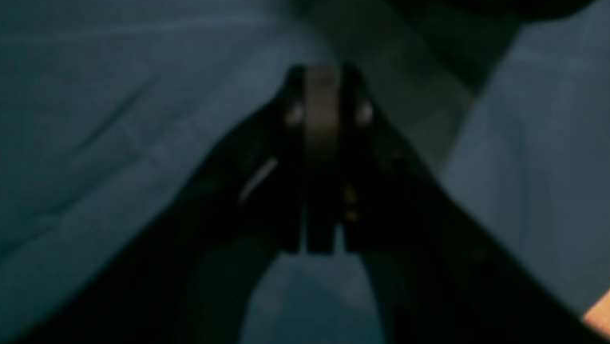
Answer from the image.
the point at (x=146, y=30) vs the point at (x=514, y=276) nearer: the point at (x=514, y=276)
the point at (x=124, y=6) vs the point at (x=609, y=85) nearer: the point at (x=124, y=6)
the point at (x=144, y=176) depth (from camera): 5.9 inches
estimated depth of the point at (x=552, y=106): 6.4 inches
the point at (x=112, y=178) camera range: 5.9 inches
measured distance the point at (x=552, y=106) to the point at (x=144, y=176): 6.1 inches
